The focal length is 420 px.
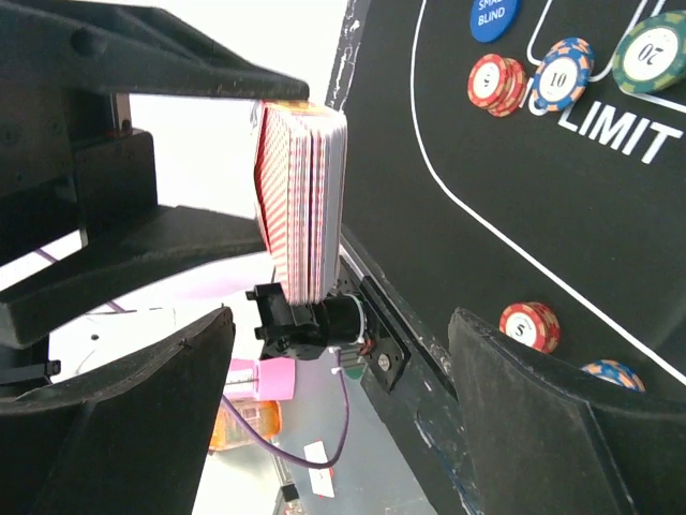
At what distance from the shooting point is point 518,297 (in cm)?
33.4

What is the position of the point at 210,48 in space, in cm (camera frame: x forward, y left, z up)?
(17.3, 5.5, 8.8)

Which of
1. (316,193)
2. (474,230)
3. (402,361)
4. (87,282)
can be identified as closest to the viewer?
(316,193)

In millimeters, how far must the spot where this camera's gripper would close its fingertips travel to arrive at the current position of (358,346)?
405

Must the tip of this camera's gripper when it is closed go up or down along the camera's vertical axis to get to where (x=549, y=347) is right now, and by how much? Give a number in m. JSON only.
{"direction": "down", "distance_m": 0.042}

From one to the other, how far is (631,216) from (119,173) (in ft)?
0.948

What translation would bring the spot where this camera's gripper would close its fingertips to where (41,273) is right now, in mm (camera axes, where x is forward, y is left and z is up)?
(10, 114, 15)

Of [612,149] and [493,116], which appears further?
[493,116]

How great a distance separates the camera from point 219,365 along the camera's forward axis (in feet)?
0.431

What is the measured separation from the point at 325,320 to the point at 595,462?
1.451 feet

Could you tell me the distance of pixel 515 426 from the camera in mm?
91

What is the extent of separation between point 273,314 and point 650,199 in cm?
36.7

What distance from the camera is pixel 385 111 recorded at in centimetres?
48.6

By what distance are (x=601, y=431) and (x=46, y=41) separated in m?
0.170

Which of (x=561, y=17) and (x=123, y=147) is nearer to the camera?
(x=123, y=147)

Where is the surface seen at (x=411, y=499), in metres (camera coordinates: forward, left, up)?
(0.474, -0.077, -0.270)

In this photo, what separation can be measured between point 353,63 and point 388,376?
0.397 meters

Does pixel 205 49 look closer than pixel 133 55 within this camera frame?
No

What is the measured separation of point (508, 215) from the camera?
339 mm

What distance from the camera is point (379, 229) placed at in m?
0.506

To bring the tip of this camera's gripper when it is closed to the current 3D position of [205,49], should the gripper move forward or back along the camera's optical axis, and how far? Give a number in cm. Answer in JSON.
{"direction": "forward", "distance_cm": 2.4}

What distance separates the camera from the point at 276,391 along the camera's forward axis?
2.465ft

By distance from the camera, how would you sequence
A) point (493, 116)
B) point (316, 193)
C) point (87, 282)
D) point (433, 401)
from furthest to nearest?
point (433, 401)
point (493, 116)
point (87, 282)
point (316, 193)

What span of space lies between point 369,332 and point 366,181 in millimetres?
187

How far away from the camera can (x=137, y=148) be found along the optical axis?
19.9cm

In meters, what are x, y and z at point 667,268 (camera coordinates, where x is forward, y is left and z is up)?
(0.241, -0.188, -0.004)

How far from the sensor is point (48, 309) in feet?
0.508
